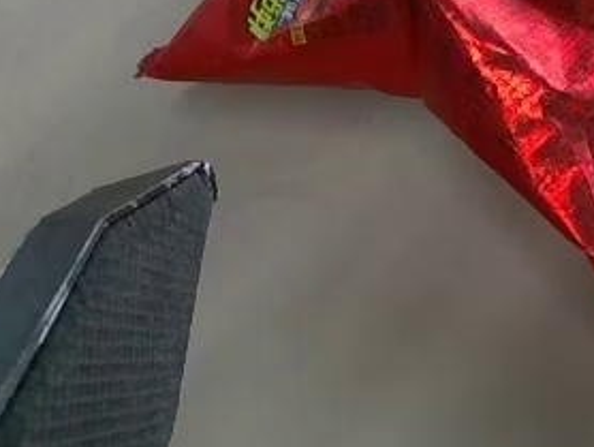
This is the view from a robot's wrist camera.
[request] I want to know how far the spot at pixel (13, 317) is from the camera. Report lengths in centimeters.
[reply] It's roughly 7.0 centimeters from the lens.
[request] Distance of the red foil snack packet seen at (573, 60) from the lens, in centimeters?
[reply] Somewhere near 14.7 centimeters.
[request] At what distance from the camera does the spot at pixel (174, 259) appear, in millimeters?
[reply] It's about 93 millimeters away.
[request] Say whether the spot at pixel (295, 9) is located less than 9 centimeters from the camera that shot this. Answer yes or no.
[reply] No.
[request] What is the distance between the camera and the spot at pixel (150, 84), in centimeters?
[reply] About 21.7 centimeters from the camera.
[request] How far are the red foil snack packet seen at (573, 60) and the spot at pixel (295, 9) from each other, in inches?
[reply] About 2.7 inches, straight-line.
